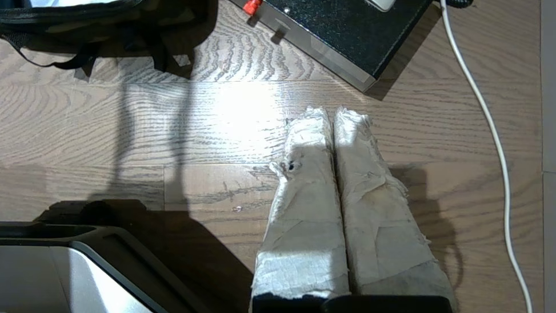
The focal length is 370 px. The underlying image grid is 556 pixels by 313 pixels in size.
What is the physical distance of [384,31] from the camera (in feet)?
1.386

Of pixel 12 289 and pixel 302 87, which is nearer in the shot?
pixel 12 289

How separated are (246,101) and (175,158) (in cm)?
14.6

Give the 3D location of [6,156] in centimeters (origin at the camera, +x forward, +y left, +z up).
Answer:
(63.0, 44.5, 0.1)

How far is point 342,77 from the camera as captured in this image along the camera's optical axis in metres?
0.557

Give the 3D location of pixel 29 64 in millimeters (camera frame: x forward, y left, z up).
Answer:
(620, 406, 151)

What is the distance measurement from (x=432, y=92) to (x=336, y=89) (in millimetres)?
152

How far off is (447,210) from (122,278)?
1.526 ft

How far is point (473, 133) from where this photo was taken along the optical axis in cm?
56.1

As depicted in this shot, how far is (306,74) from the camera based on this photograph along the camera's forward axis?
22.89 inches

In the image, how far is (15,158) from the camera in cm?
62.8

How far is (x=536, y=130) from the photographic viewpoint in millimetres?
552

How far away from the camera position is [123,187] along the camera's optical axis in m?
0.614

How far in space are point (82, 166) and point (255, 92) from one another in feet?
1.010

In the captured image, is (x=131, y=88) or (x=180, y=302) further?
(x=131, y=88)

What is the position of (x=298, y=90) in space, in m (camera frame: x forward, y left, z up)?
(0.583, -0.032, 0.104)

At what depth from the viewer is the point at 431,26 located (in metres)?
0.559

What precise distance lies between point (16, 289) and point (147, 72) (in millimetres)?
353

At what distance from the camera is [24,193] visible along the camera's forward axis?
63.0cm

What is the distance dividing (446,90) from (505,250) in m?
0.272

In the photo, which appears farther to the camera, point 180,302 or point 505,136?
point 505,136
